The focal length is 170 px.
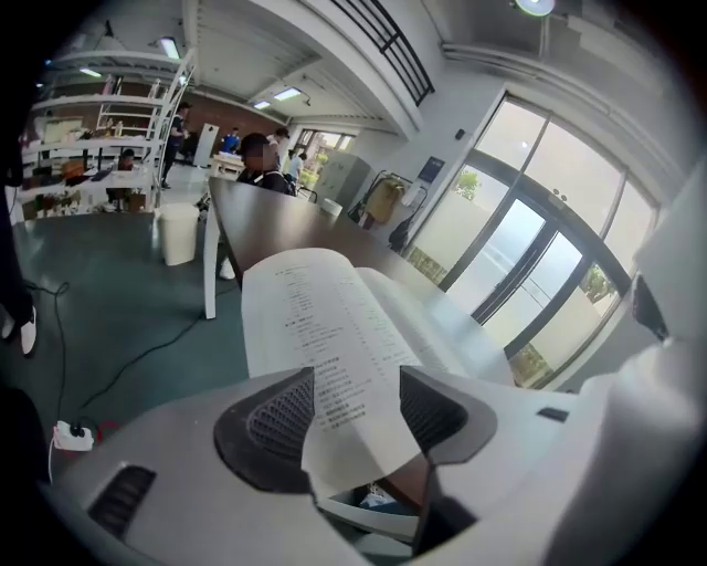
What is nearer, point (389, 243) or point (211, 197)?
point (211, 197)

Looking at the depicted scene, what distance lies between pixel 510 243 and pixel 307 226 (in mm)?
2907

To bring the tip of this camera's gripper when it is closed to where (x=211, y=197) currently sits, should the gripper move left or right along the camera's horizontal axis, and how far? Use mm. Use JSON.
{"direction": "left", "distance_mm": 399}

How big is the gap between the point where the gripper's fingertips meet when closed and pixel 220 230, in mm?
352

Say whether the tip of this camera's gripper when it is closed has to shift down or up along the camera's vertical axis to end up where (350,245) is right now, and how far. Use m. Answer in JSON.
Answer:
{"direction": "up", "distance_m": 0.175}

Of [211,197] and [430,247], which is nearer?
[211,197]

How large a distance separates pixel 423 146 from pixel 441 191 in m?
0.91

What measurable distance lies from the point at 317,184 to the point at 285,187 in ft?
8.88

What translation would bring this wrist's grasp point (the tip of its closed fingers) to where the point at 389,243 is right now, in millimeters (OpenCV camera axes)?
(539, -721, 2665)

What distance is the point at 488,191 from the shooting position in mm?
2064

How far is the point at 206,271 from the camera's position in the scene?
595 mm

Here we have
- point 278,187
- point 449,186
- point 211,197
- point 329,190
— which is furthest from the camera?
point 329,190

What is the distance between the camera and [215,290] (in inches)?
36.85

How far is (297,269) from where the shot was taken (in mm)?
205

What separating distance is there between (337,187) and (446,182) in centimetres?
198.3

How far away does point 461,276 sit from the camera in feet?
8.12

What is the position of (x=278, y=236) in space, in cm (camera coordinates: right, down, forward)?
(-17.4, -10.3, 34.0)

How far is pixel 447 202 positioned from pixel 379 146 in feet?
5.94

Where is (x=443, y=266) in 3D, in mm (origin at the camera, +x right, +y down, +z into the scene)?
(1473, -269, 2655)

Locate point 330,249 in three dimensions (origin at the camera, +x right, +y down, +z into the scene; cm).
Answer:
(-7.0, -8.8, 42.9)

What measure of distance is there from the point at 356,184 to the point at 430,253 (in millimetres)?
1982

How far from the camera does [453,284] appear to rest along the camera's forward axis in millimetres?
2559

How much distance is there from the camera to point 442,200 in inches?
100.09

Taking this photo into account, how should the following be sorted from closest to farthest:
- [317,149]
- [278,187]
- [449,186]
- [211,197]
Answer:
[211,197], [278,187], [449,186], [317,149]

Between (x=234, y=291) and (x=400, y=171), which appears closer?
(x=234, y=291)

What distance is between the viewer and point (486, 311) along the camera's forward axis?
2238mm

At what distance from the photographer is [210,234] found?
20.98 inches
